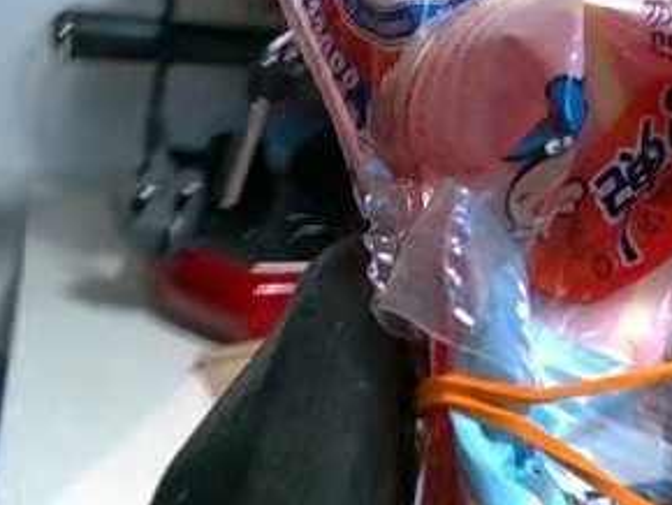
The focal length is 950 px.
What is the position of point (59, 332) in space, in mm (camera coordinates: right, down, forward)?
(-134, 38, 493)

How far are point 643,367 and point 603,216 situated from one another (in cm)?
1.2

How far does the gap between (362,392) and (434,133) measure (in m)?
0.021

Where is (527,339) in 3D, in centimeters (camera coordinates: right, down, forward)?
(1.4, 0.6, 7.0)

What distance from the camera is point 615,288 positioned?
74 millimetres

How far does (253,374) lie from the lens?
2.75 inches

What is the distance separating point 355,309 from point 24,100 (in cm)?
58.6

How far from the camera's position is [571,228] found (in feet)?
0.236

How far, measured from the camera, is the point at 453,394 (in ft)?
0.223

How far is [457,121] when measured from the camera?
0.071m

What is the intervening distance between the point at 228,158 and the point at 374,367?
1.349 ft

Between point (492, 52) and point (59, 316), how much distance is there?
0.471m

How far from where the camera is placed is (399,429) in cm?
6.8

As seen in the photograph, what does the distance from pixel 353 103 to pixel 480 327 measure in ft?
0.083

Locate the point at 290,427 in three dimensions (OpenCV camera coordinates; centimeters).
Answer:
(-0.3, 1.1, 6.4)

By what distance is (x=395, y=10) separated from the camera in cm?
8.3

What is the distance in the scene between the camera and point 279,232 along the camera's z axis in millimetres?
523

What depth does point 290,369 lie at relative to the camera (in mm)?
68
